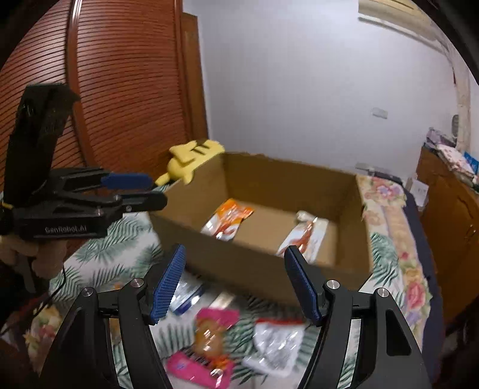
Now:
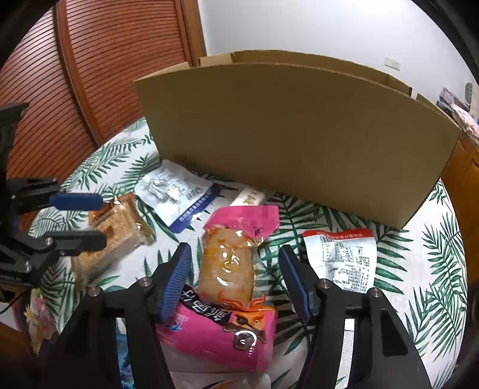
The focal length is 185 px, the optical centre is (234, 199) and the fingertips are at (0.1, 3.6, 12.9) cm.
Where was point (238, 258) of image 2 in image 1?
[215, 336]
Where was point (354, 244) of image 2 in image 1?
[288, 329]
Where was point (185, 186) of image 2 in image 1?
[184, 282]
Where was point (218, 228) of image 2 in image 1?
[204, 320]
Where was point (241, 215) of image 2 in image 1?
[216, 313]
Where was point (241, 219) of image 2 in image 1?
[216, 315]
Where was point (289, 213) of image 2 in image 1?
[250, 307]
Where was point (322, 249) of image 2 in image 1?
[264, 332]
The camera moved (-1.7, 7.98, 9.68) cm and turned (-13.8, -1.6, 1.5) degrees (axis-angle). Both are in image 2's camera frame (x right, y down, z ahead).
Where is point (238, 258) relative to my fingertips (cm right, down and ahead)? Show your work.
Same point in image 1: (215, 336)
Lens distortion: too large to triangulate
Depth by eye ≈ 11.2 cm
Right of the camera = (x − centre x) × depth / focal length = (238 − 234) × 11.2 / 185 = 0.2 cm
Down from the camera = (y − centre y) × depth / focal length = (258 − 199) × 11.2 / 185 = 3.6 cm
From the fingertips = (right, down, depth) − fingertips = (0.2, 3.6, 11.2) − (0.1, 3.6, 12.9) = (0.1, 0.0, -1.7) cm
Between the fingers? yes
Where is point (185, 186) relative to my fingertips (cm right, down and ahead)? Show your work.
Same point in image 1: (184, 282)
Lens distortion: too large to triangulate
Depth by eye ≈ 18.3 cm
Right of the camera ≈ -5.0 cm
Down from the camera ≈ -1.3 cm
From the fingertips = (right, down, depth) − fingertips = (-5.0, -1.3, 18.3) − (0.1, 3.6, 12.9) = (-5.1, -4.9, 5.4) cm
Between the fingers? no
